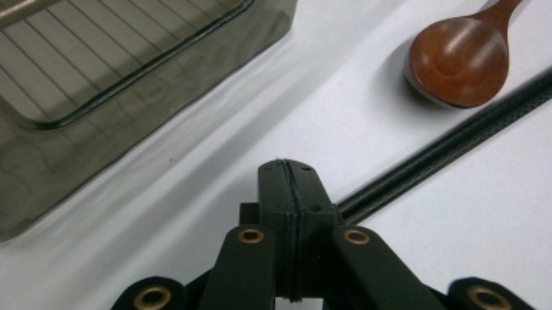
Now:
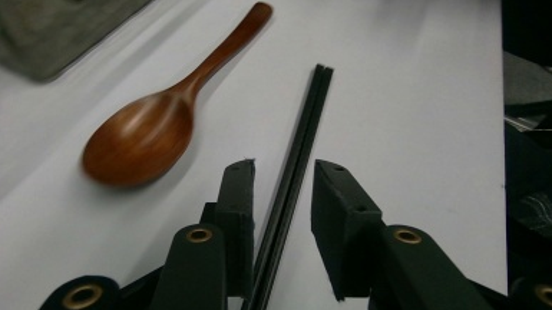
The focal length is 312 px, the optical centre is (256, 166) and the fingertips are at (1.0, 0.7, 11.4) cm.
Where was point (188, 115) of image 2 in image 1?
[503, 54]
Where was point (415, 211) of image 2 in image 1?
out of view
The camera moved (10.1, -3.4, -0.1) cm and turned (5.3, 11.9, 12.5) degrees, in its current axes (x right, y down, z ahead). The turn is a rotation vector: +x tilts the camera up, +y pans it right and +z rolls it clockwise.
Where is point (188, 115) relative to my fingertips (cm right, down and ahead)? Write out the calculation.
In image 1: (503, 54)
Lens distortion: small
Without the rotation = (503, 54) rotated by (-5.3, -11.9, -12.5) degrees = (385, 60)
Shift in x = 385 - 188 = 197 px
Pixels from centre = 385 - 256 = 129 px
Depth = (focal length × move right - pixels from centre × move ahead) / shift = (312 × 10.1 - 129 × (-0.1)) / 197 = (3151.2 - (-12.9)) / 197 = 3164.1 / 197 = 16.1 cm
Right of the camera = (x - centre x) × depth / focal length = (188 - 256) × 16.1 / 312 = -3.5 cm
Down from the camera = (y - centre y) × depth / focal length = (115 - 166) × 16.1 / 312 = -2.6 cm
Offset = (right, down, depth) - fingertips = (-3.5, -2.6, 16.1) - (1.0, 0.7, 11.4) = (-4.5, -3.3, 4.7) cm
Between the fingers? no
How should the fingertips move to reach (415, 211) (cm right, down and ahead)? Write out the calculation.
In image 1: out of view, so can't triangulate
Depth by eye ≈ 17.0 cm
Right of the camera = (x - centre x) × depth / focal length = (415 - 256) × 17.0 / 312 = 8.7 cm
Down from the camera = (y - centre y) × depth / focal length = (211 - 166) × 17.0 / 312 = 2.5 cm
Offset = (right, down, depth) - fingertips = (8.7, 2.5, 17.0) - (1.0, 0.7, 11.4) = (7.7, 1.8, 5.6) cm
Between the fingers? no
